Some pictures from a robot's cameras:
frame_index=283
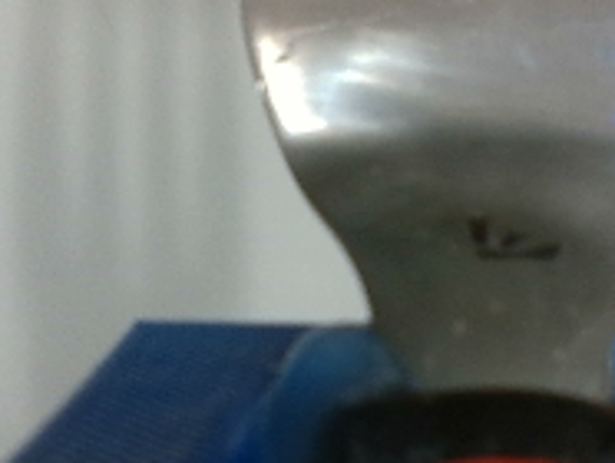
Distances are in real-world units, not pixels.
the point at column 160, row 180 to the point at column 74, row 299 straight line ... 27 millimetres.
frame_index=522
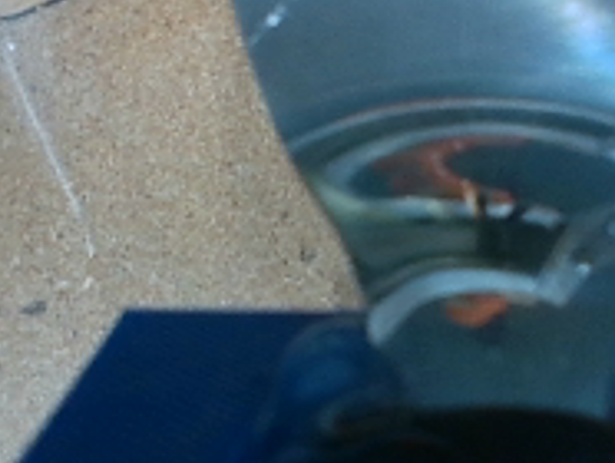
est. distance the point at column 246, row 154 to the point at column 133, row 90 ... 37 millimetres.
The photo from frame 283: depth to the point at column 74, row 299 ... 176 millimetres.
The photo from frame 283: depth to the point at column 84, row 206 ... 184 millimetres.
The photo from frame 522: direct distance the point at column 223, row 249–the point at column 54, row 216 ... 49 millimetres.
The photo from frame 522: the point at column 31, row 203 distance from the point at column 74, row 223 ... 14 millimetres.
